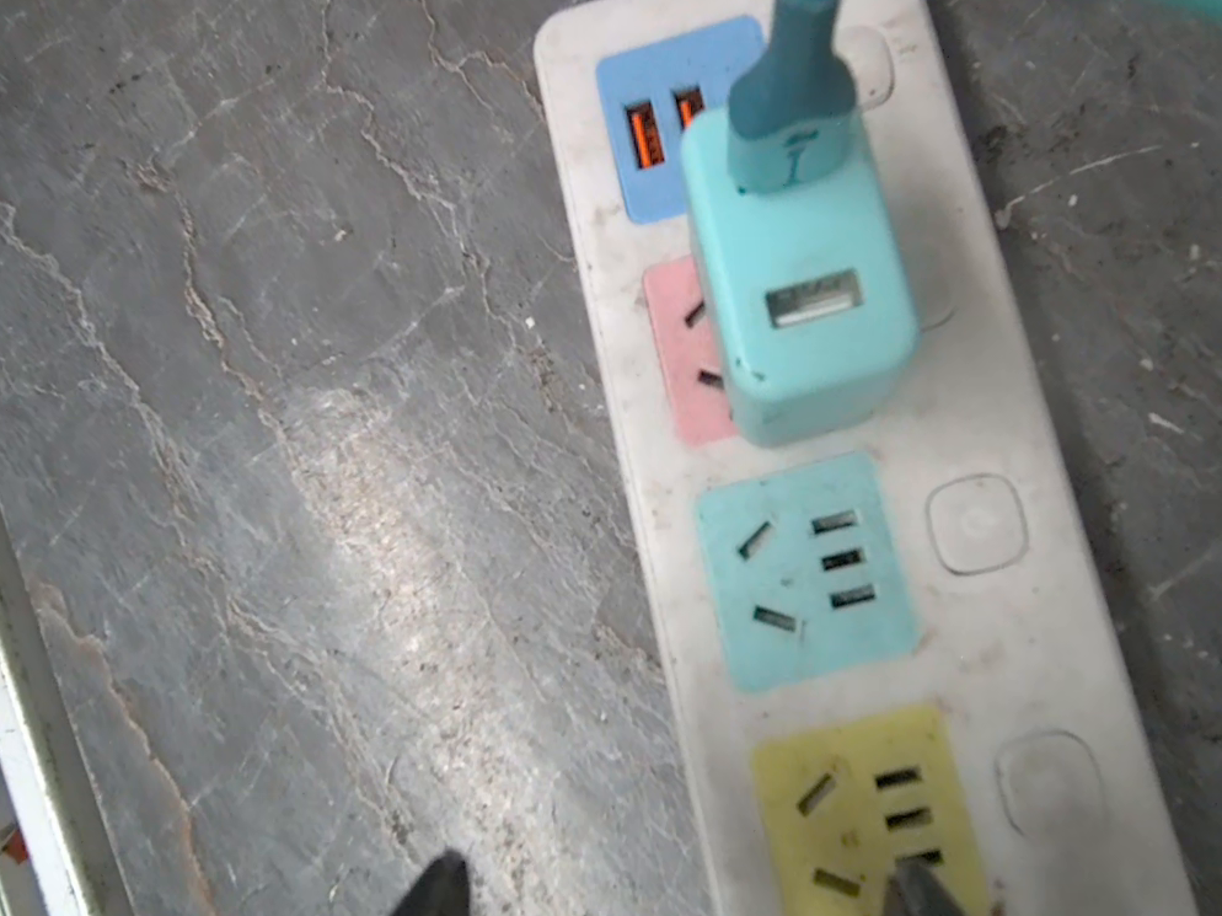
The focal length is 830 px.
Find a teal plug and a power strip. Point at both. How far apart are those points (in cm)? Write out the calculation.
Teal plug: at (791, 226), depth ≈ 11.1 cm
Power strip: at (906, 713), depth ≈ 14.3 cm
Gap across the image ≈ 7.6 cm
Depth gap = 14.3 − 11.1 = 3.2 cm
Straight-line distance = √(gap across the image² + depth gap²) = √(7.6² + 3.2²) = 8.2 cm
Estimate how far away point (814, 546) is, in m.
0.149
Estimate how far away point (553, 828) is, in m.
0.175
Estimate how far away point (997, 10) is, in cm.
19.1
